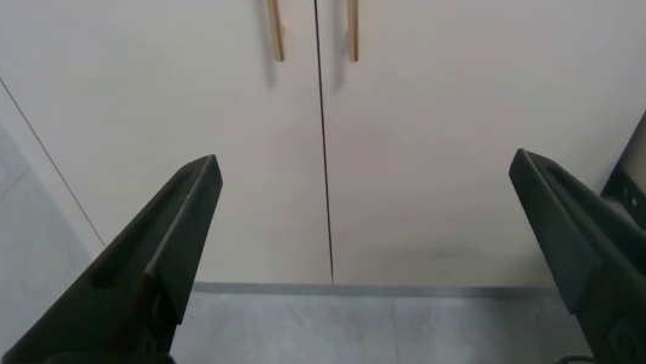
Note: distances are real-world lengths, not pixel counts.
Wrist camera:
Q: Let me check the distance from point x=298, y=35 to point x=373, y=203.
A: I'd say 10.2 inches.
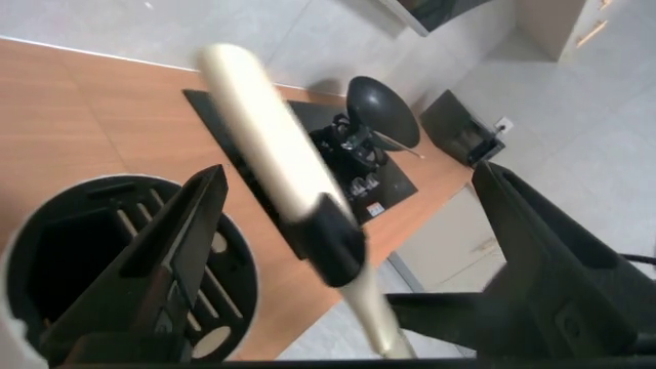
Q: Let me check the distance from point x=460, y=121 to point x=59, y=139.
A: I'd say 50.0 inches.
